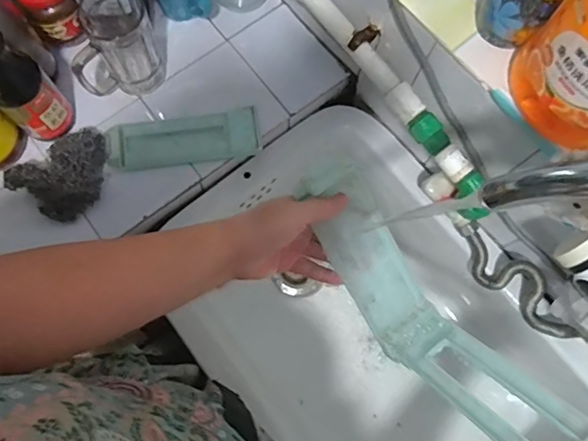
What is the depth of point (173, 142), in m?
0.670
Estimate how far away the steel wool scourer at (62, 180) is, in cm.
65.0
